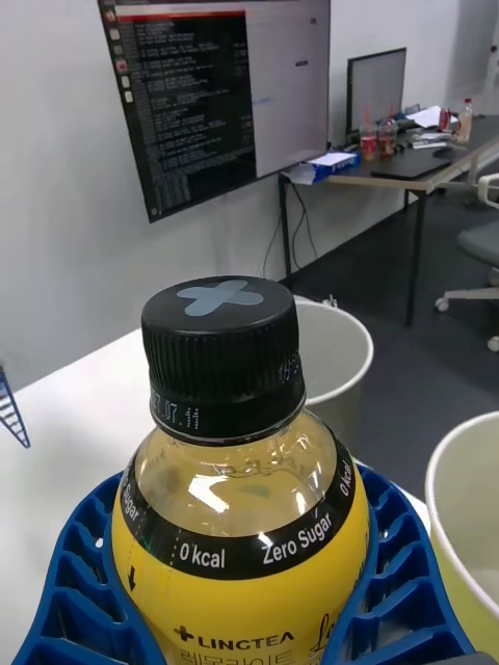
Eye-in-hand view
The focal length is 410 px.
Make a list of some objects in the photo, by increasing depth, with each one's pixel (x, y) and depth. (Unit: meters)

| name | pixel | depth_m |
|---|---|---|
| white bucket | [462, 487] | 0.377 |
| white bucket | [336, 349] | 0.560 |
| black computer monitor | [218, 98] | 1.501 |
| black laptop | [412, 164] | 1.926 |
| white paper | [330, 159] | 2.030 |
| plastic drink cup | [387, 130] | 2.051 |
| plastic drink cup | [367, 140] | 2.092 |
| clear plastic bottle | [466, 116] | 2.233 |
| wooden desk | [484, 137] | 2.261 |
| black computer monitor | [374, 81] | 2.323 |
| white paper | [429, 116] | 2.565 |

